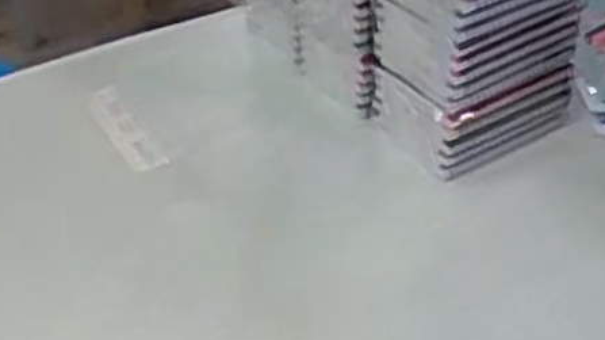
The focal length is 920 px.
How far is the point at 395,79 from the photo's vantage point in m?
0.70

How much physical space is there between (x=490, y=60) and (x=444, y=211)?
11.4 cm

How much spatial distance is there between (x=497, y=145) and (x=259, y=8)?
300 millimetres

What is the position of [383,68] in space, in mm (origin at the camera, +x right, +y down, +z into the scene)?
(63, -79, 712)

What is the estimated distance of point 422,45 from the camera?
0.64 m

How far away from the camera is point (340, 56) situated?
30.22 inches

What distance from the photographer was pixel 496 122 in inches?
26.79

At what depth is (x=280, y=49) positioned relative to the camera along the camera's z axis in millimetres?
841

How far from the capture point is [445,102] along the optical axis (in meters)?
0.65

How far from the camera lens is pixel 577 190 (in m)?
0.67

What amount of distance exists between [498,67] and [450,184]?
0.308 feet

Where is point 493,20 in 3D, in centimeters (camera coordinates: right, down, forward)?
(13.4, -10.4, 63.1)

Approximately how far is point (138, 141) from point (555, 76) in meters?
0.33

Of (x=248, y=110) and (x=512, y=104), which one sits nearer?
(x=512, y=104)

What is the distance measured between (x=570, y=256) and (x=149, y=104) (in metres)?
0.39

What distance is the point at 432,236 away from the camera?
638mm

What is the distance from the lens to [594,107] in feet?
2.37

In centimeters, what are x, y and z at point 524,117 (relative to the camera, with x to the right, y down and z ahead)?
(17.1, -4.1, 69.4)

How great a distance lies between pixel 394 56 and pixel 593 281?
0.23 m
